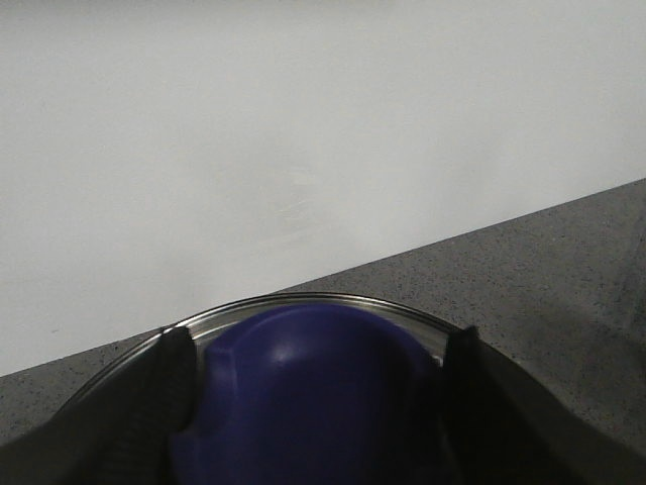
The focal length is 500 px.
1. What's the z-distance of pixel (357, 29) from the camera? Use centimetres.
From where the picture was taken, pixel (357, 29) is about 36.0 cm away.
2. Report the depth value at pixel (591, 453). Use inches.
Pixel (591, 453) sits 2.7 in from the camera.
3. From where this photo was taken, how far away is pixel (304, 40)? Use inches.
Looking through the camera, pixel (304, 40) is about 13.6 in away.
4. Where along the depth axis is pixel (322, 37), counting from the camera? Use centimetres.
Looking through the camera, pixel (322, 37) is about 35.1 cm away.
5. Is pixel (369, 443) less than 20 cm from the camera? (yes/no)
Yes
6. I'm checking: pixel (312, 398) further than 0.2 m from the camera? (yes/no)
No
